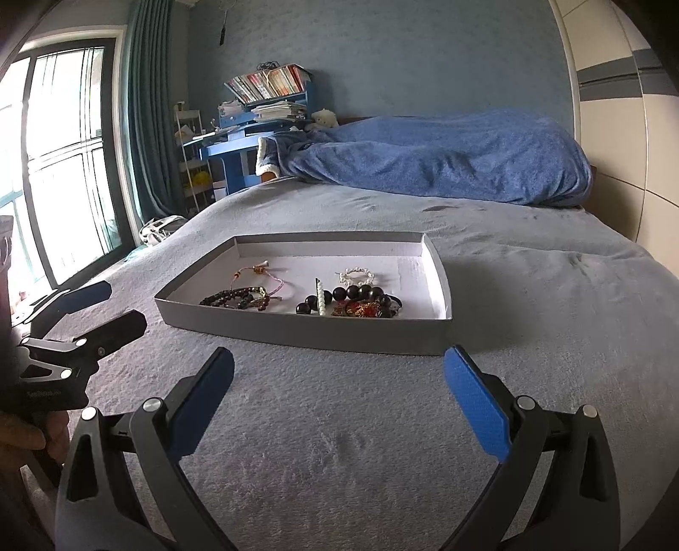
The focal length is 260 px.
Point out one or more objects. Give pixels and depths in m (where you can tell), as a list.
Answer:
- pink cord (281, 283)
- curtained window (64, 148)
- shallow grey tray (297, 329): 0.202 m

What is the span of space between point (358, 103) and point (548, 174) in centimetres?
131.4

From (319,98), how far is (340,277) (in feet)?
5.73

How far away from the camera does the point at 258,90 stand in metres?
1.41

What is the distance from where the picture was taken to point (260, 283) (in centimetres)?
32.0

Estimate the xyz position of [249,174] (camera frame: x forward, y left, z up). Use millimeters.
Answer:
(1958, 715, 856)

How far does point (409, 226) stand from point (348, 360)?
35.7cm

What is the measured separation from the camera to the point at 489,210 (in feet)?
1.95

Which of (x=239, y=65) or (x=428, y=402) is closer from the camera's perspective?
(x=428, y=402)

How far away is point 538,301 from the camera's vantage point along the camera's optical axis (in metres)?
0.23

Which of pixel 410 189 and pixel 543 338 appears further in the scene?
pixel 410 189

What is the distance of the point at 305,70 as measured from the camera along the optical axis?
1.36 metres

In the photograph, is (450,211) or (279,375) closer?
(279,375)

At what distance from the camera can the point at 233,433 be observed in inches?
5.49

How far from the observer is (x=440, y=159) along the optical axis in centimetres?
82.4

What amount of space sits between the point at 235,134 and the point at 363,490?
1750 mm

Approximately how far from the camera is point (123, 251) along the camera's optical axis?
5.193 feet

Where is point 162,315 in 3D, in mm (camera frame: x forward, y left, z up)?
(240, 192, -41)
